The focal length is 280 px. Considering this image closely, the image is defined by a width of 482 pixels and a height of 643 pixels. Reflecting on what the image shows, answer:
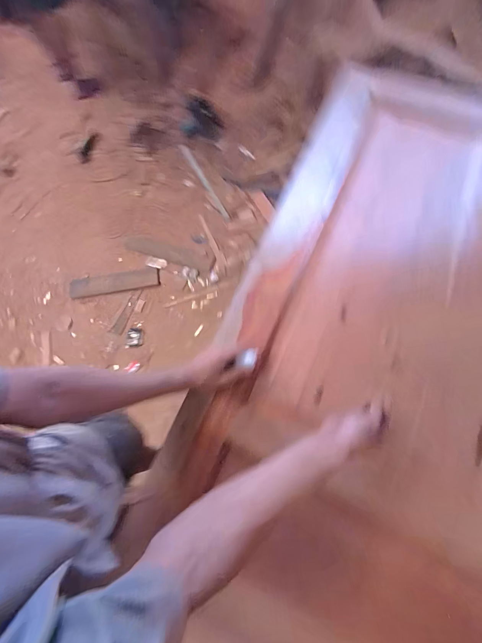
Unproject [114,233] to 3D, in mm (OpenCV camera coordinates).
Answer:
(-832, -580, 1848)

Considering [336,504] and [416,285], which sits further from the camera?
[416,285]

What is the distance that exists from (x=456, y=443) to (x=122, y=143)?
8.108 ft

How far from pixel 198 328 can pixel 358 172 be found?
1093mm

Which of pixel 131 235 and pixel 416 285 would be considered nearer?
pixel 416 285

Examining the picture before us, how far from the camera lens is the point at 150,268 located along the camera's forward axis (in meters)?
1.671

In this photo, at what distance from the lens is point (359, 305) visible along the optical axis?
2.353ft

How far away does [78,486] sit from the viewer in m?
0.465

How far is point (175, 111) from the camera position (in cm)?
203.3

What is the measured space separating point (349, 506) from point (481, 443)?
0.817 ft

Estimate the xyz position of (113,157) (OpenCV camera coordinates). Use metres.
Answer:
(-0.908, -1.173, 2.005)

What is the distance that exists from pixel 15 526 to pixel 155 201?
6.503ft

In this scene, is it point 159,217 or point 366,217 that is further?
point 159,217

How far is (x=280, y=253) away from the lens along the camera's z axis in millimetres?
632

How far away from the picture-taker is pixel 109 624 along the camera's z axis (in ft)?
0.694

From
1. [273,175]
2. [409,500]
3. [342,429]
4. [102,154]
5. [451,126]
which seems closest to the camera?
[342,429]

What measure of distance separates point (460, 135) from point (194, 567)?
3.518ft

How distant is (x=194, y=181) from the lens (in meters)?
1.912

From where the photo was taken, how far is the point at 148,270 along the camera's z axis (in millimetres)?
1676

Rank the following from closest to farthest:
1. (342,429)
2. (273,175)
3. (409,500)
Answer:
(342,429)
(409,500)
(273,175)

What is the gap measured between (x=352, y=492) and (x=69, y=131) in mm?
2834

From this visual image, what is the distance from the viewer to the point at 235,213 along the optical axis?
70.98 inches

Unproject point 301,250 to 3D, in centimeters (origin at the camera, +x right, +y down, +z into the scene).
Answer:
(13.4, -15.8, 62.7)
